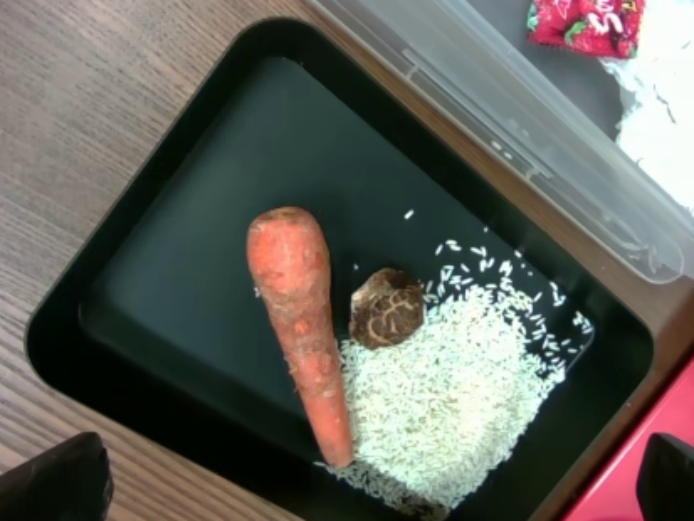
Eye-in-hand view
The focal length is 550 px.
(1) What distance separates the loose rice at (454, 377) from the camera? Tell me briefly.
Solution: The camera is 12.2 inches from the loose rice at (454, 377).
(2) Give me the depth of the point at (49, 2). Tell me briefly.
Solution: The point at (49, 2) sits about 9.5 inches away.
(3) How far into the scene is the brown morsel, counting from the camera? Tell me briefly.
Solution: Maybe 10.7 inches.
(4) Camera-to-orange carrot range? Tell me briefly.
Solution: Depth: 10.3 inches.
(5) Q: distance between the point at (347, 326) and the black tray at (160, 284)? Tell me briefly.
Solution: Approximately 3.8 inches.
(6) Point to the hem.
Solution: I can't find the hem in this picture.
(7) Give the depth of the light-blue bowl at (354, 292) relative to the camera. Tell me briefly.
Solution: No light-blue bowl in view, so I can't say.
